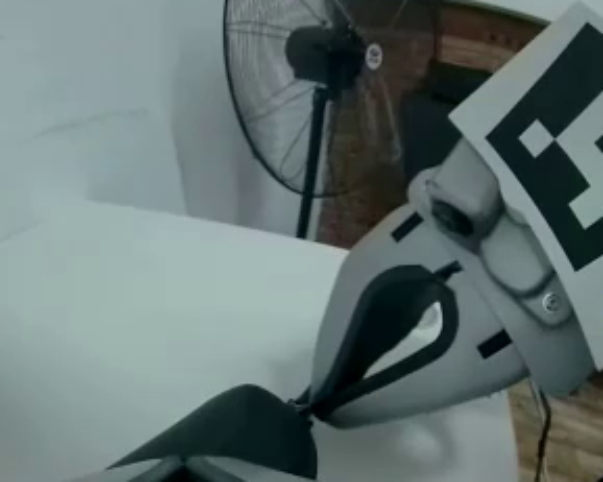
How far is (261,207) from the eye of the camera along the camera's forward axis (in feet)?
4.61

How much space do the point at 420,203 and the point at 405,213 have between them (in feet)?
0.04

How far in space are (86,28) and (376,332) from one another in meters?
0.61

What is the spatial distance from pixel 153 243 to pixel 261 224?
1084 millimetres

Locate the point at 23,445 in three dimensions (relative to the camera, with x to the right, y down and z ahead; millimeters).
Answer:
(-152, 118, 108)

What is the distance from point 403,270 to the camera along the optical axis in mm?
155

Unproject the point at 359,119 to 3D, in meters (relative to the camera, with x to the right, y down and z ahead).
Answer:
(0.179, -0.348, 0.966)

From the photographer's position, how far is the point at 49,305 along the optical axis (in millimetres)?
222

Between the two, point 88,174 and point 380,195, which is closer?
point 88,174

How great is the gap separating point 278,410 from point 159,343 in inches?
4.98

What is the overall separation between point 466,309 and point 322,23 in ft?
3.00

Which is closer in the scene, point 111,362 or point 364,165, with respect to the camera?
point 111,362

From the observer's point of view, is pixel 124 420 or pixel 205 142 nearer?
pixel 124 420

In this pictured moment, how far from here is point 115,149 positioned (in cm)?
52.6

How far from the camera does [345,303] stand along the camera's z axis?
170mm

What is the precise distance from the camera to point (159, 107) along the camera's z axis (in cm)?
64.0

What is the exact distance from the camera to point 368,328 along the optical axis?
0.552 feet

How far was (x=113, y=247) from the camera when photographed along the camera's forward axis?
335 mm

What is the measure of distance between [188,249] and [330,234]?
143.7cm

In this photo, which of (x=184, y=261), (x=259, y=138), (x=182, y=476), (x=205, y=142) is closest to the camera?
(x=182, y=476)

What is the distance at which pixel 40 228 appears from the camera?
1.168 ft

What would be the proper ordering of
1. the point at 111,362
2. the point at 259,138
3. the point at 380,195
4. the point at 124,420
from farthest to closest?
the point at 380,195, the point at 259,138, the point at 111,362, the point at 124,420

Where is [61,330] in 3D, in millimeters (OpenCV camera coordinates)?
(-191, 70, 198)
